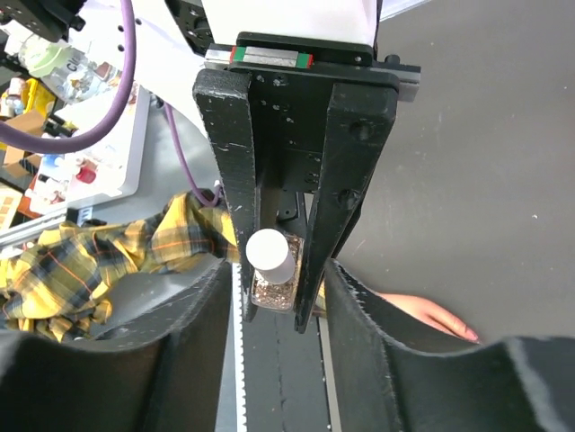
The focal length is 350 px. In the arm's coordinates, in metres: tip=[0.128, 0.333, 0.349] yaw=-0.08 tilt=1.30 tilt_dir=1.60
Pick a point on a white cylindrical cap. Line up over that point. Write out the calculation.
White cylindrical cap: at (270, 256)
Spot straight below the gripper: (278, 266)
Offset right in the picture ≈ 0.005 m (measured parallel to the ground, though from here the point appears left of the landing spot)
Offset up in the picture ≈ -0.002 m
Picture right, in the arm's axes = (cos(yaw), sin(yaw)) = (cos(-0.08), sin(-0.08)) = (0.997, -0.080)
Picture up, in the arm's axes = (-sin(yaw), cos(yaw)) = (0.080, 0.997)
Move = offset right × picture right + offset up × picture up = 0.005 × (0.997, -0.080) + (-0.002) × (0.080, 0.997) = (0.005, -0.002) m
Target = tip + move = (0.128, 0.333) + (0.005, -0.002) = (0.133, 0.331) m
Distance to move = √(0.005² + (-0.002)²) = 0.005 m
Already lined up (within 0.02 m)? 0.005 < 0.02, so yes
